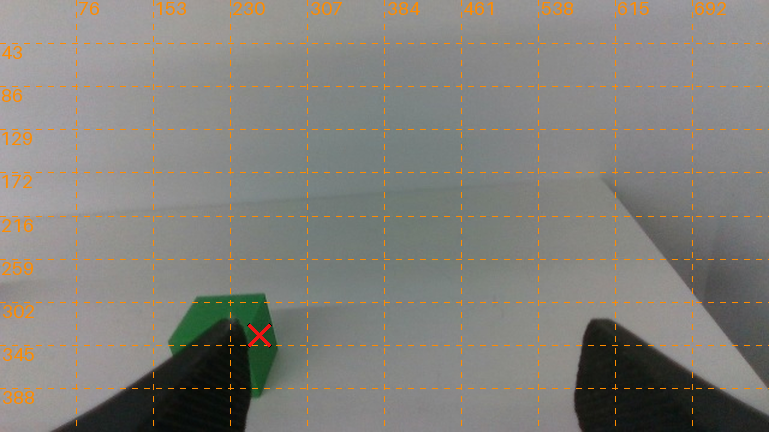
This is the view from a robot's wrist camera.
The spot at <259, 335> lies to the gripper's left.
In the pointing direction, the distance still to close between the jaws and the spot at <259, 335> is 22 centimetres.
